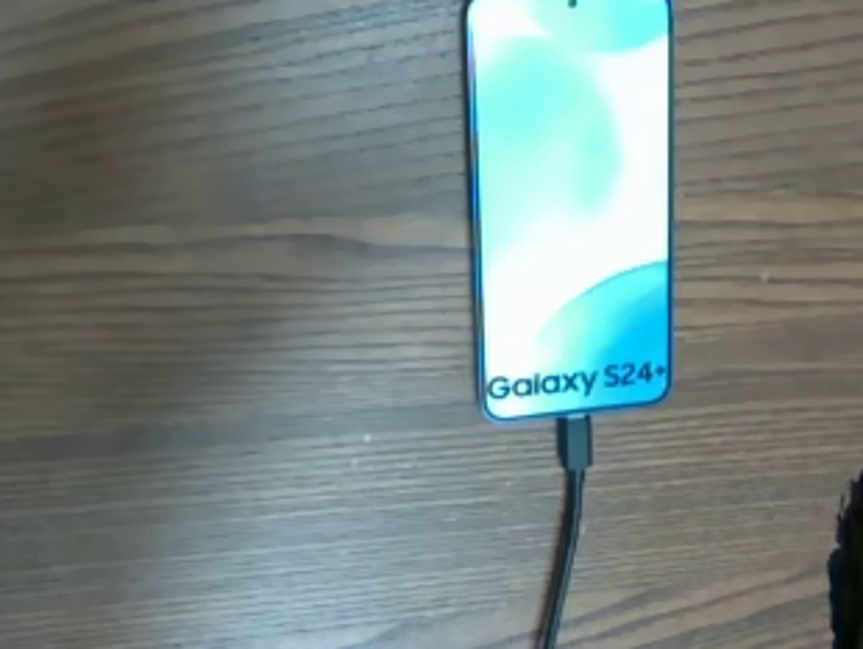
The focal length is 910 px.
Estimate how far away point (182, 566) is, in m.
0.337
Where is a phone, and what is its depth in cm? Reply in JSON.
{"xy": [577, 207], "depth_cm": 33.1}
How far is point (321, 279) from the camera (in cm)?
32.7
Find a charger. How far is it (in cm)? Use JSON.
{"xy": [563, 541], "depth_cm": 36.2}
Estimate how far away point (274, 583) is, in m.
0.345
